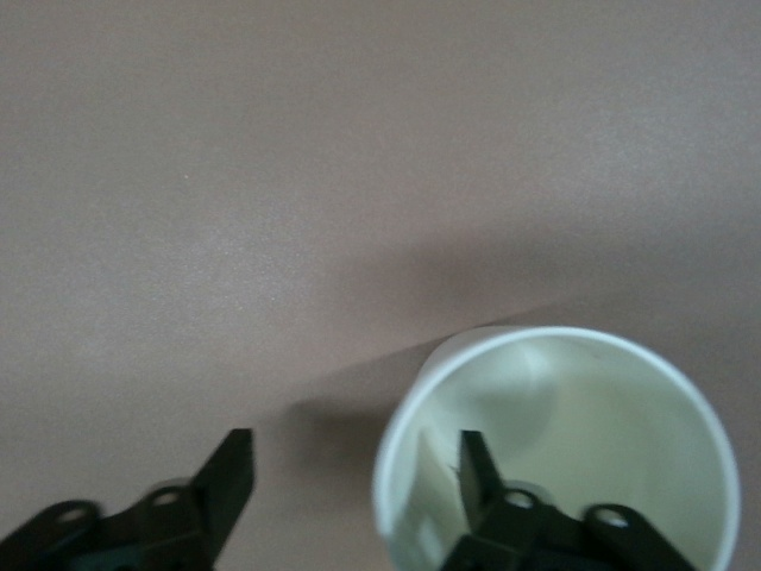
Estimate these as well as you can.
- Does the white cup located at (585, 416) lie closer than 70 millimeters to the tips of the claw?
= no
